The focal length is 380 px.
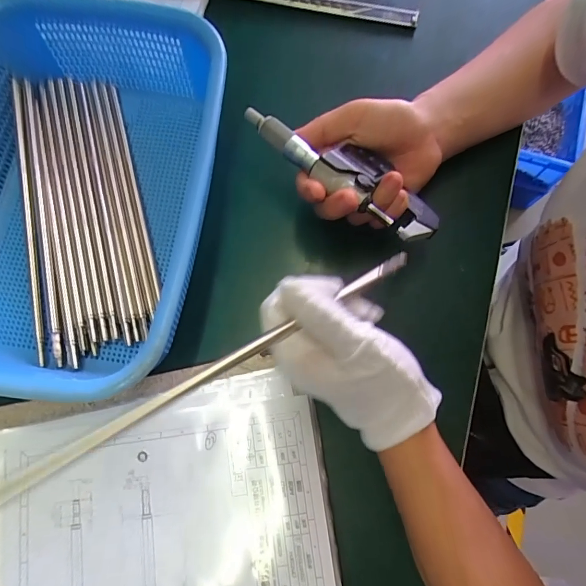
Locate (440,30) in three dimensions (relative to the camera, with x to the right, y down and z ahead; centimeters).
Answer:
(14.3, -25.2, 39.1)

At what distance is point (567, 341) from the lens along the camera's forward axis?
10.09 inches

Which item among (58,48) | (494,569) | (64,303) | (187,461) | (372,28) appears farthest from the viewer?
(372,28)

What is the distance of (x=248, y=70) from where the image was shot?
1.341ft

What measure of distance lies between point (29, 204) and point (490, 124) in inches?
14.77

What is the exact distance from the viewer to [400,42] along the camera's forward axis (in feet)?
1.28

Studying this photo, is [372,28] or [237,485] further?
[372,28]

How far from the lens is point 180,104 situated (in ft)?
1.19

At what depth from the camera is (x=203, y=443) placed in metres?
0.26

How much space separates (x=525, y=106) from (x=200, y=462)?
371 mm

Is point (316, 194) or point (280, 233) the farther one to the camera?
point (280, 233)

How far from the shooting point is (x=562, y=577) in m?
0.64

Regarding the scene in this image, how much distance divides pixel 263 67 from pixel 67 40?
172mm

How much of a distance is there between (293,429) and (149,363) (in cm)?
10.8

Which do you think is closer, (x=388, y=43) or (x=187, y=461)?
(x=187, y=461)

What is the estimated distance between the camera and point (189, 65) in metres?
0.33

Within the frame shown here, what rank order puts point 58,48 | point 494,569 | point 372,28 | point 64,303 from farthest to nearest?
1. point 372,28
2. point 58,48
3. point 64,303
4. point 494,569

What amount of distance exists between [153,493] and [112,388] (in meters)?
0.09

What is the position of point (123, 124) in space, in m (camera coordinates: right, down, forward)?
(-0.150, -0.147, 0.353)

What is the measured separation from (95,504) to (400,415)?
0.21m

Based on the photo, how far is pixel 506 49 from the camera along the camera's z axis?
313 millimetres

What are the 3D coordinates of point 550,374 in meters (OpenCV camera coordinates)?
(0.181, 0.058, 0.266)

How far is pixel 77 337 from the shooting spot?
295mm
